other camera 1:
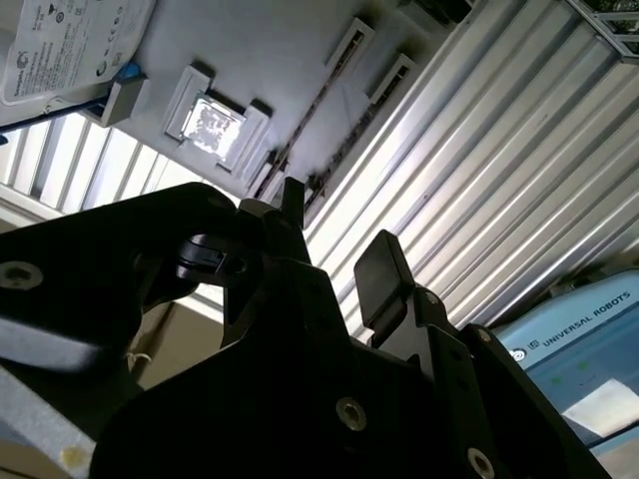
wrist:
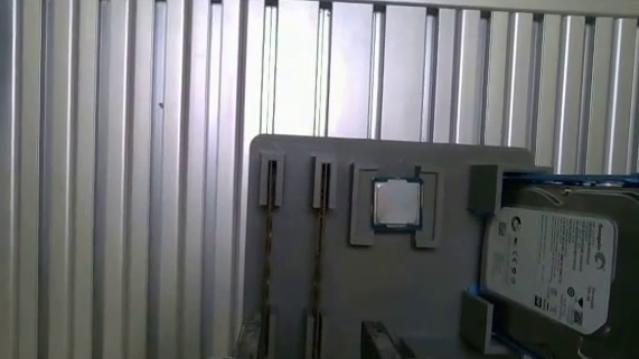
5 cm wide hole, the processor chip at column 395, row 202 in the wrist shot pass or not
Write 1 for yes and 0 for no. 1
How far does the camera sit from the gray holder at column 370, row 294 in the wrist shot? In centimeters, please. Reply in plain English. About 32.3 cm.
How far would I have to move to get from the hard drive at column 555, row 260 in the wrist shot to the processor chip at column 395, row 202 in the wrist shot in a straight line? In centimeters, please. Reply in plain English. They're about 10.3 cm apart.
